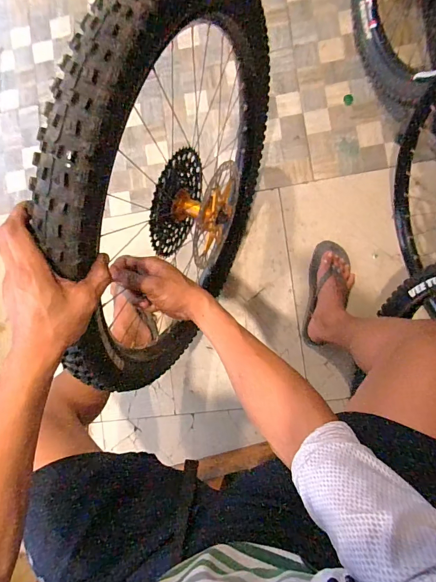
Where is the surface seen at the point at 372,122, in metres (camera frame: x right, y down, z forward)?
(0.431, -0.466, 0.972)

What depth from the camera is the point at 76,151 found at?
323 mm

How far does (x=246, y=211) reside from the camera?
3.135 ft

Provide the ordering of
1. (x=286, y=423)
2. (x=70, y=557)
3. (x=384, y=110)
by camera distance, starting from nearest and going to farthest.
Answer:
(x=286, y=423) → (x=70, y=557) → (x=384, y=110)

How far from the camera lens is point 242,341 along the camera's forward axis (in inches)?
17.98

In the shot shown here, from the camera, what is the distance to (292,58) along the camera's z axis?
1030 millimetres

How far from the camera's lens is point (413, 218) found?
94.4 cm

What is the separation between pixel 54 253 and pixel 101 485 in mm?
379

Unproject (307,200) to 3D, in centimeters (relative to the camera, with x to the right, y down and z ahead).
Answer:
(25.2, -25.3, 97.9)

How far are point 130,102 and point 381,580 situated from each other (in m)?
0.458

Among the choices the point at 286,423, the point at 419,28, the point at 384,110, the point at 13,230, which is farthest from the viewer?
the point at 384,110

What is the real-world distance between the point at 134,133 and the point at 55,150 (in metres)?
0.866

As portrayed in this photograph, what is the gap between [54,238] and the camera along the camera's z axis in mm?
344

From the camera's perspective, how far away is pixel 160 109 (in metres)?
1.093

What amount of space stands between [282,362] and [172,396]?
0.654 m

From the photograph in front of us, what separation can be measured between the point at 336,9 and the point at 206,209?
2.786 feet

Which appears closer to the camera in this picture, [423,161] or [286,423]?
[286,423]

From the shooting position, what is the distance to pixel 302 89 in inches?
40.39

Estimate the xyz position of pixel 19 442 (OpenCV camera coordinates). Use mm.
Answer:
(-184, 141, 326)

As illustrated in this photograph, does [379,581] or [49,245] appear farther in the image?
[49,245]

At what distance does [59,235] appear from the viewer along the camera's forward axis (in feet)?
1.122

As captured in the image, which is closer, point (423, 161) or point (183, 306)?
point (183, 306)

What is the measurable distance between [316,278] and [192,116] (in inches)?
23.63
